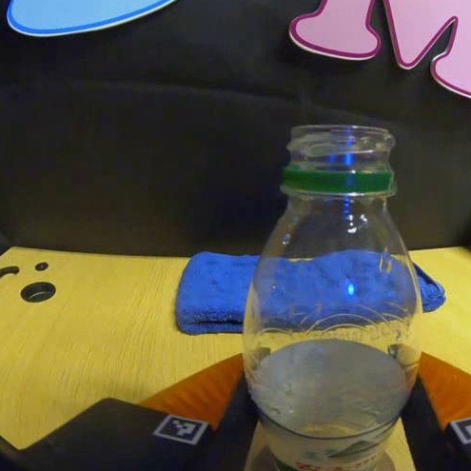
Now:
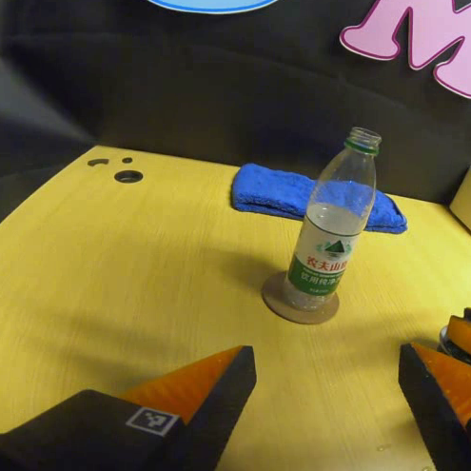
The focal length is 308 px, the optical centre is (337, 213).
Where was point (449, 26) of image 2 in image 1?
[435, 4]
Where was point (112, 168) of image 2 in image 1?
[21, 281]
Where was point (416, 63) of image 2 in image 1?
[406, 59]
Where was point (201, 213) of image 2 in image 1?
[131, 344]
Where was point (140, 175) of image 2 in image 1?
[53, 288]
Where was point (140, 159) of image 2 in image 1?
[58, 263]
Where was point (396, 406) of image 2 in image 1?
out of view
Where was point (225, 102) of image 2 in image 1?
[142, 162]
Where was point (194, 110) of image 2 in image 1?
[104, 181]
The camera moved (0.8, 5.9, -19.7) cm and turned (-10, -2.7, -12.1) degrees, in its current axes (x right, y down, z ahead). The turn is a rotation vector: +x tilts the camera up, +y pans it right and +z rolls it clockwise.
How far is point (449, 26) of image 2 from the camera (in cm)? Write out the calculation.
Match in image 1: (435, 4)
Lens distortion: too large to triangulate
Depth by eye: about 44.4 cm
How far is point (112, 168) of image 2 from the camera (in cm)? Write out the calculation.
Match in image 1: (21, 281)
Lens distortion: too large to triangulate
Depth by eye: about 43.9 cm
